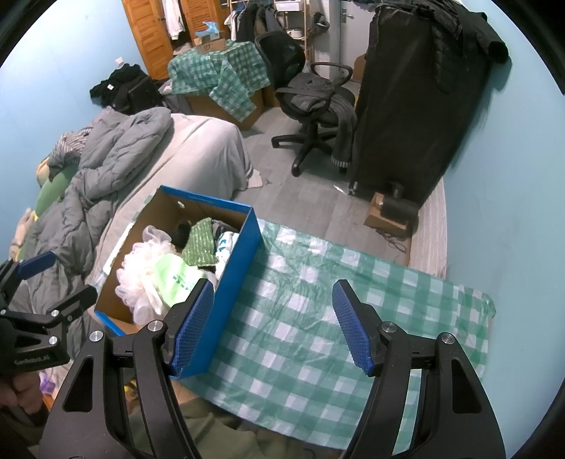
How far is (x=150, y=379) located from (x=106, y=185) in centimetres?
107.0

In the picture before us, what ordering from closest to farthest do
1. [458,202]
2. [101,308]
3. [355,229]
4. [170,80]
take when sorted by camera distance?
[101,308], [458,202], [355,229], [170,80]

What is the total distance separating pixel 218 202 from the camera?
0.38 metres

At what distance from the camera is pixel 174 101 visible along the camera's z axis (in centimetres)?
162.1

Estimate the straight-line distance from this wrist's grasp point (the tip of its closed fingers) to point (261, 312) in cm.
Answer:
27.6

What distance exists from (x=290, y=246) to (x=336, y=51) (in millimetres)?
2543

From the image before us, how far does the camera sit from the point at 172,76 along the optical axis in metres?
1.34

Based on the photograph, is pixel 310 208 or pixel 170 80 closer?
pixel 310 208

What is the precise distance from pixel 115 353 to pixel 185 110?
211.8cm

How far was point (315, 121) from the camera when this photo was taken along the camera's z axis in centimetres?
105.4

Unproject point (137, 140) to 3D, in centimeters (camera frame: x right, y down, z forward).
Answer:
(-68.5, -44.8, 87.9)

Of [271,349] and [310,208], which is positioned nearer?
[271,349]

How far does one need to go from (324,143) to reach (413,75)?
0.90 m

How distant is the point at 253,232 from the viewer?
1.294 feet

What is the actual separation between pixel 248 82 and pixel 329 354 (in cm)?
183.8

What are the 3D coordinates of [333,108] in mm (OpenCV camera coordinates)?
(318, -642, 1000)

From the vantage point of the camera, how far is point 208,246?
1.260 feet

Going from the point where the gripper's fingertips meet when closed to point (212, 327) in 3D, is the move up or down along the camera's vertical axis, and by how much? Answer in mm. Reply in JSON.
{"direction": "down", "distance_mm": 121}

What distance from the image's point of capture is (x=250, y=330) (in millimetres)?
363

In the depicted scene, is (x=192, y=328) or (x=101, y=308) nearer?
(x=192, y=328)

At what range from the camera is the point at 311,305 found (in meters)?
0.38

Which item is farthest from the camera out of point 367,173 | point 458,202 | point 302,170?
point 302,170

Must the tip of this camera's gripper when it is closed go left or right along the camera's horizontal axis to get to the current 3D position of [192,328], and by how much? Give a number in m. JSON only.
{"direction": "left", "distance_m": 0.037}

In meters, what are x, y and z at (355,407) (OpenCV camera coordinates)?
(0.144, 0.315, 0.267)

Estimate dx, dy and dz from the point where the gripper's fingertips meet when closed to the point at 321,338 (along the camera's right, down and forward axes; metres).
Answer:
(0.083, 0.155, 0.214)

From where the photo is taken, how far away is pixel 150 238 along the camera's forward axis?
14.56 inches

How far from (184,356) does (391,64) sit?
3.078 ft
